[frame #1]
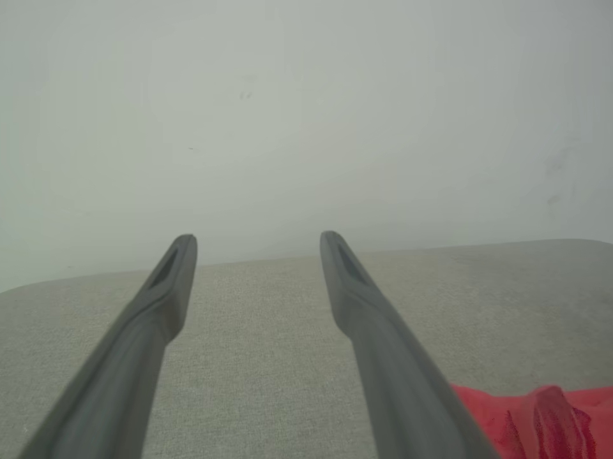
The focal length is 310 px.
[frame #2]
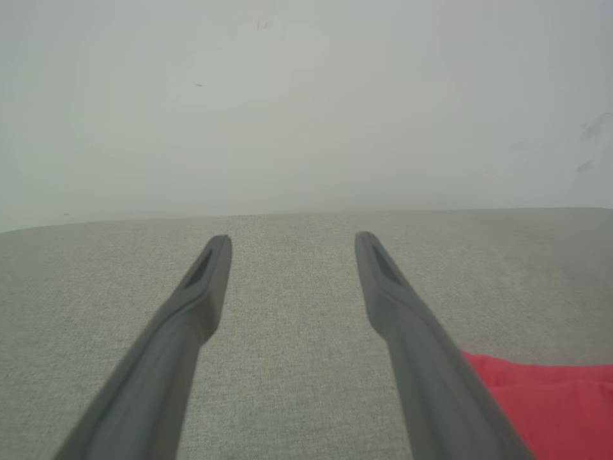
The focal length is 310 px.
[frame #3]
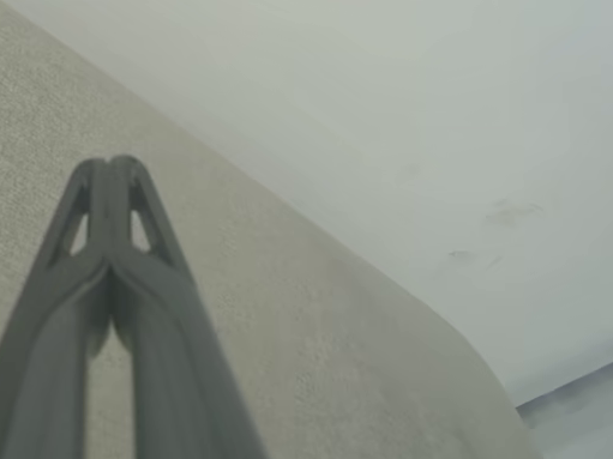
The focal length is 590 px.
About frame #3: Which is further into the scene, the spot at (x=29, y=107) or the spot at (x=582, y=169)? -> the spot at (x=582, y=169)
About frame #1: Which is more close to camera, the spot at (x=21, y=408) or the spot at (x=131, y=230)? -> the spot at (x=21, y=408)
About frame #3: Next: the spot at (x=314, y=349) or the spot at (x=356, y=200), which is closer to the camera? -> the spot at (x=314, y=349)
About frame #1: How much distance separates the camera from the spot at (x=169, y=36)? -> 49.3 centimetres
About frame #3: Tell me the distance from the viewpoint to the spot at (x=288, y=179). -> 79.1 centimetres
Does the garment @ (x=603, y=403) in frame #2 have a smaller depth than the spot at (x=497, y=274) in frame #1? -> yep
